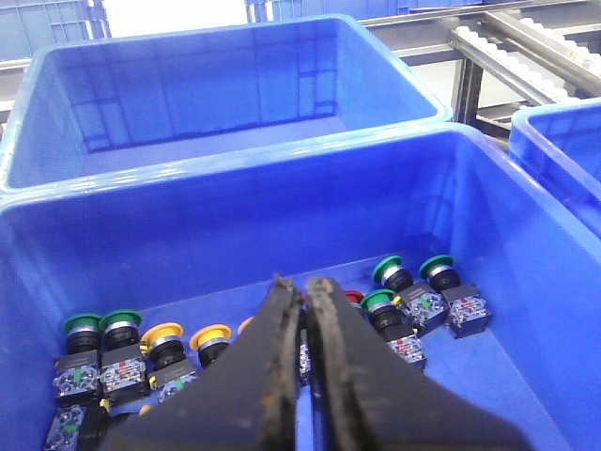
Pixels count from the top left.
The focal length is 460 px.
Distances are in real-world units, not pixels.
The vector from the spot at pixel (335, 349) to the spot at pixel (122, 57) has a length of 636 mm.
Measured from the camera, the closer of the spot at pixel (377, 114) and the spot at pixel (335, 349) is the spot at pixel (335, 349).
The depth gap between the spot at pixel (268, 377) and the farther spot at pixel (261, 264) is 404 mm.
